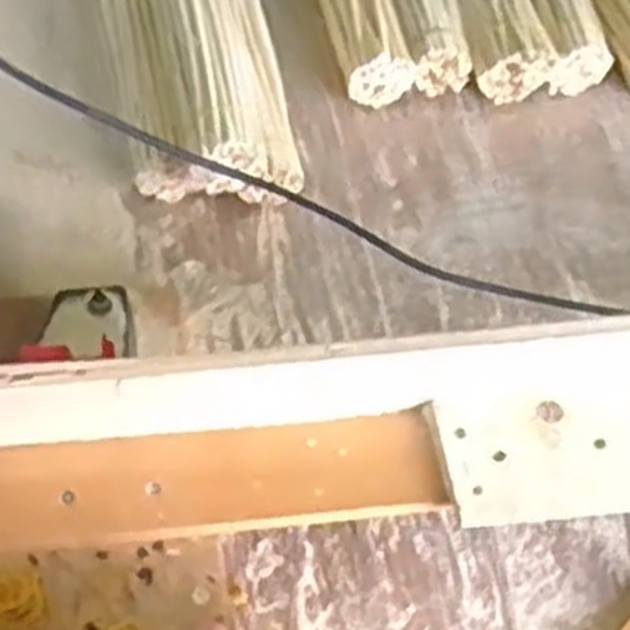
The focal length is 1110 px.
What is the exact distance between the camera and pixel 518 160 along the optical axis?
37.91 inches

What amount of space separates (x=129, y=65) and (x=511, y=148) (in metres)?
0.334

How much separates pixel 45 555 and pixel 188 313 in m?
0.283

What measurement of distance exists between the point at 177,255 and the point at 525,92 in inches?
13.55

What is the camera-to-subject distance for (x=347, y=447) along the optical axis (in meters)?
0.636

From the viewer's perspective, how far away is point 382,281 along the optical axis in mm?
866

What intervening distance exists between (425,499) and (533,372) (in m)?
0.102

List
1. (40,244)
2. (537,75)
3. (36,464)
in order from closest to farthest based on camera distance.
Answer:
(36,464)
(40,244)
(537,75)

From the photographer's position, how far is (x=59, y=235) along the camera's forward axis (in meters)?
0.863

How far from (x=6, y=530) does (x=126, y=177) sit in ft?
1.284

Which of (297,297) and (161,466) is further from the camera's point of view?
(297,297)

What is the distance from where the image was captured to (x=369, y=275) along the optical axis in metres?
0.871

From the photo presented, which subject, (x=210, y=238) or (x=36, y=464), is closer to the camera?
(x=36, y=464)

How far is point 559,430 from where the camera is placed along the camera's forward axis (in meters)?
0.646

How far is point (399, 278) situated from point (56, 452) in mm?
351

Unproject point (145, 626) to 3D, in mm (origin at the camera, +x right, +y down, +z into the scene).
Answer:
(-90, 165, 584)

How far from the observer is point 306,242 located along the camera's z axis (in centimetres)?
89.1

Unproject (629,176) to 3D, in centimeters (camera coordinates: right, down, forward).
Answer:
(26.4, -11.7, 95.2)

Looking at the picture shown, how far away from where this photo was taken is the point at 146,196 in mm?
896

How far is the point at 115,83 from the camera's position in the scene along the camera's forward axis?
92.0 centimetres

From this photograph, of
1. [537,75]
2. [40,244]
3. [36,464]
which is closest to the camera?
[36,464]

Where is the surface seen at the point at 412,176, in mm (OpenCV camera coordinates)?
(81, -117, 938)

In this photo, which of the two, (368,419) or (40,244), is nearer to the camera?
(368,419)
